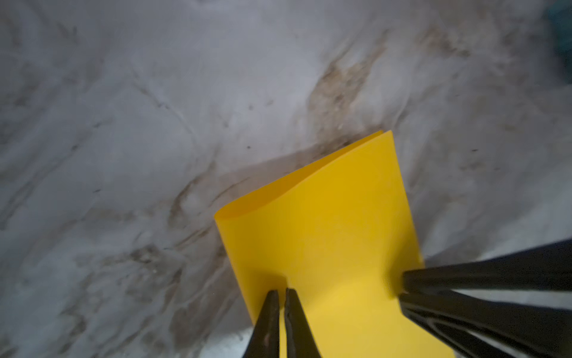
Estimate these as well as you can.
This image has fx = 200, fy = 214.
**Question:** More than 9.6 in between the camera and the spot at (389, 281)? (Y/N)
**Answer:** N.

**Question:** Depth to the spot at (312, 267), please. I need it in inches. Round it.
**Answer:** 4 in.

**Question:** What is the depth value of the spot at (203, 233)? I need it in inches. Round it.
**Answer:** 4 in.

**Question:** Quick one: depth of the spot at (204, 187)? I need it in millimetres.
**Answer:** 91 mm.

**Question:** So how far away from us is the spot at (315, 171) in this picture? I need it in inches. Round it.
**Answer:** 4 in.

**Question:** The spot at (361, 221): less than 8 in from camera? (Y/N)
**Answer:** Y.

